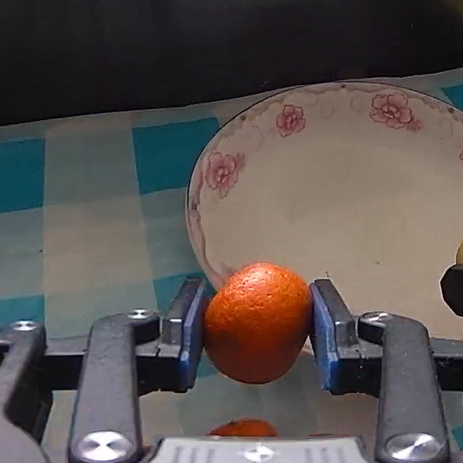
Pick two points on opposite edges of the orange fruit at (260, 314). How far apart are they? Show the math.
Real span ≈ 3.4 cm
Endpoints: (229, 377), (284, 268)
Span in the image = √((284 - 229)² + (377 - 268)²) = 122 px
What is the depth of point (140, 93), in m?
0.33
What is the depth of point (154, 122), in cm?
33.6
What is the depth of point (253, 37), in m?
0.33
